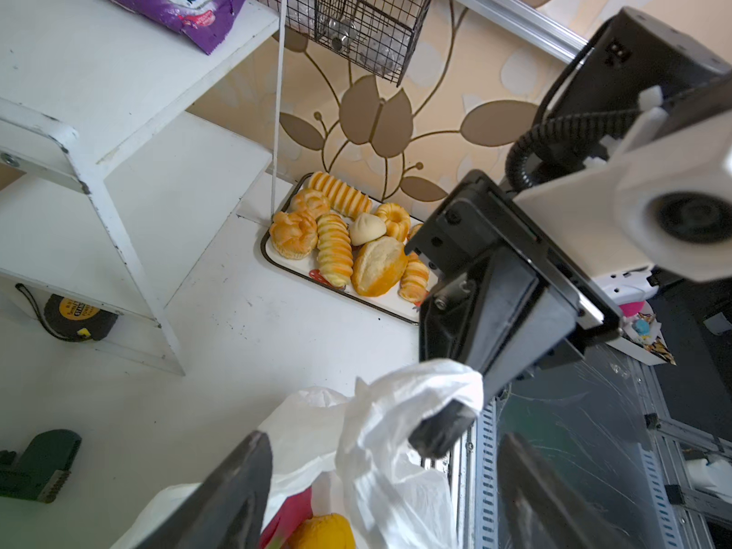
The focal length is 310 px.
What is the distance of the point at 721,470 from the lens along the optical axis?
602mm

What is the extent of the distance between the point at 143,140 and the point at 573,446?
736 millimetres

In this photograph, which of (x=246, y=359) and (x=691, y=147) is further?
(x=246, y=359)

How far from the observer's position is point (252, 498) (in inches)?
3.30

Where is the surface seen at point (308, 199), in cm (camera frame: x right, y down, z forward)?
(-11.1, -13.9, 61.5)

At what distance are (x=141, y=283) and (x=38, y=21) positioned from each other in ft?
0.59

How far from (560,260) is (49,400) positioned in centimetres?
55.2

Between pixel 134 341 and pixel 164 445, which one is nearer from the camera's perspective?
pixel 164 445

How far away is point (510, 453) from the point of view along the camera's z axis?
0.272 feet

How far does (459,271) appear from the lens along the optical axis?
15.0 centimetres

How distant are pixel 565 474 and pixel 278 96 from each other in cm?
72.2

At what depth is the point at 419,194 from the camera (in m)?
0.70

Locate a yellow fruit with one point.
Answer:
[323, 530]

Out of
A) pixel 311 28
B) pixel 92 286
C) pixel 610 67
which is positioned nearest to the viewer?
pixel 610 67

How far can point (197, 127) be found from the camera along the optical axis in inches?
18.18

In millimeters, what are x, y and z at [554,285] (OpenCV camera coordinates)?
(80, 4, 124)

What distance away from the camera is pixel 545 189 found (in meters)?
0.12

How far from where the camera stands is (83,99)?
0.678 ft
